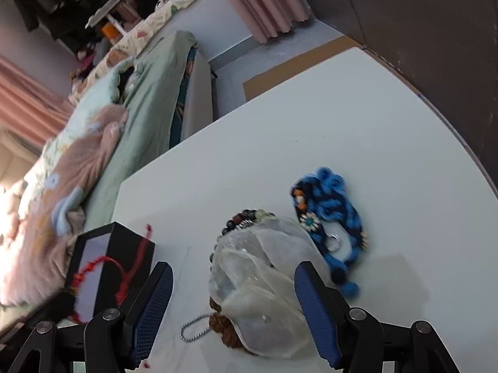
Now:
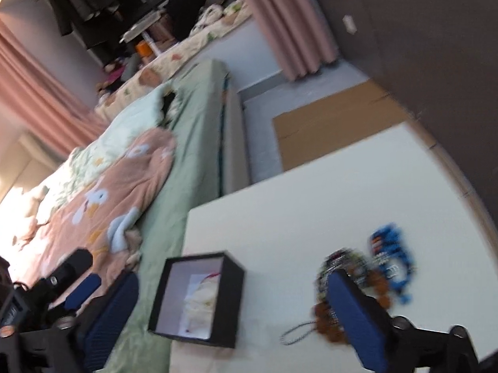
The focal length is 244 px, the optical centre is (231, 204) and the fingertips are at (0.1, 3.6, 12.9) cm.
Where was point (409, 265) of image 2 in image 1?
[358, 232]
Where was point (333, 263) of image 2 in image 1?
[231, 233]
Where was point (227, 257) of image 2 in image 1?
[120, 228]
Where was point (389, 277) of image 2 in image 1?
[325, 251]
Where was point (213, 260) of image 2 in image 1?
[109, 233]
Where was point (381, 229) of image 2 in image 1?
[306, 178]
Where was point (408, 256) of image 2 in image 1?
[356, 218]
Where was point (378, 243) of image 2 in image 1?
[299, 199]
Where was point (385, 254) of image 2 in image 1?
[314, 216]
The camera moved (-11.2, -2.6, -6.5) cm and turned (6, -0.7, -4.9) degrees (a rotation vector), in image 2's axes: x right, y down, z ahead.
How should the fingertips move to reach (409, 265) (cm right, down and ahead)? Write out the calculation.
Same point in image 1: (358, 232)
Lens distortion: too large to triangulate
Depth by eye ≈ 20.6 cm
Right of the camera ≈ 19.3 cm
Down from the camera ≈ 6.6 cm
From the fingertips = (right, down, depth) − fingertips = (19.3, 6.6, 20.6) − (0.1, 3.6, 12.9) = (19.2, 3.0, 7.7) cm
Would the fingertips close on that exact spot? no
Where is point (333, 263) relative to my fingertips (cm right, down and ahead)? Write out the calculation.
Same point in image 1: (231, 233)
Lens distortion: too large to triangulate
Depth by eye ≈ 24.4 cm
Right of the camera ≈ 11.2 cm
Down from the camera ≈ 6.5 cm
From the fingertips = (right, down, depth) − fingertips = (11.2, 6.5, 24.4) − (0.1, 3.6, 12.9) = (11.1, 2.9, 11.5) cm
Would the fingertips close on that exact spot? no
